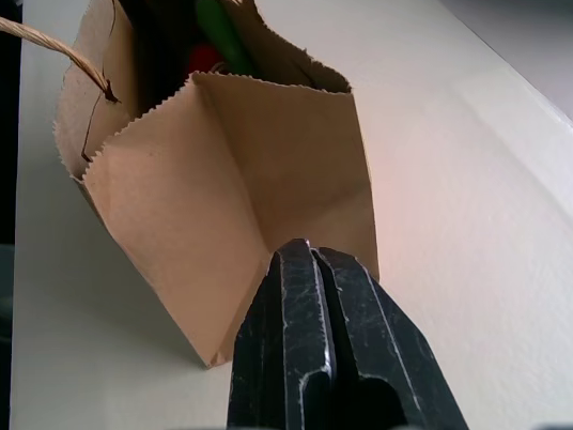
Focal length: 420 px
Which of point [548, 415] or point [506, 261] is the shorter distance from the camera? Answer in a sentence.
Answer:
Point [548, 415] is closer.
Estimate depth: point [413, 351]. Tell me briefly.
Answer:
Around 6.3 centimeters.
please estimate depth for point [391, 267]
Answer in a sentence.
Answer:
Point [391, 267] sits about 22.4 centimeters away.
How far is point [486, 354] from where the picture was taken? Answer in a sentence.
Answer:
Its depth is about 19.6 centimeters.
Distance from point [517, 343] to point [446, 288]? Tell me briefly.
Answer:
Estimated: 3.9 centimeters.
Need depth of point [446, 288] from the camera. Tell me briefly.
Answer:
Maybe 21.6 centimeters.
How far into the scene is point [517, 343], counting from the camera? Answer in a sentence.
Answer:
It's roughly 19.7 centimeters from the lens.
